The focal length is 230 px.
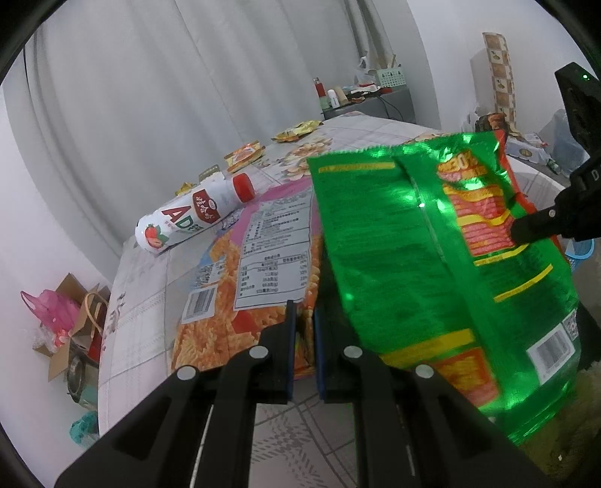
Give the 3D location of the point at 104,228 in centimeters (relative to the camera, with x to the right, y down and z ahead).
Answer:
(-104.5, -12.9, 90.3)

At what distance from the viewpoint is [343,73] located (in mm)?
1079

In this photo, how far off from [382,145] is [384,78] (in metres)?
1.139

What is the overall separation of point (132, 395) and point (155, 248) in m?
0.225

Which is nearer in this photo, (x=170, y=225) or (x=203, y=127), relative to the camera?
(x=170, y=225)

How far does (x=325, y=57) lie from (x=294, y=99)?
41.8 centimetres

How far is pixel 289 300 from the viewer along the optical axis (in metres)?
0.109

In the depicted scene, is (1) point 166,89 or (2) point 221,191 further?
(1) point 166,89

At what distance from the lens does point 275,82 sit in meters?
0.881

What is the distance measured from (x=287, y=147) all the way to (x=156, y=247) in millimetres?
336

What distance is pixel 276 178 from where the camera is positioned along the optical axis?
0.355m

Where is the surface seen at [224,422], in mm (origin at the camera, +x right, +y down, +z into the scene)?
(-19, 42, 44)

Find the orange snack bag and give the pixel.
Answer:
[240,300]

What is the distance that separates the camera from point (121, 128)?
713 mm

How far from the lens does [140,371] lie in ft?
0.576

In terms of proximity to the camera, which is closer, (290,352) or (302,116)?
(290,352)

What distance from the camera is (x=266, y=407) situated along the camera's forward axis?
120mm

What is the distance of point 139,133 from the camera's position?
0.769m

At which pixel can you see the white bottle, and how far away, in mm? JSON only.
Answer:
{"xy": [195, 214], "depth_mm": 290}
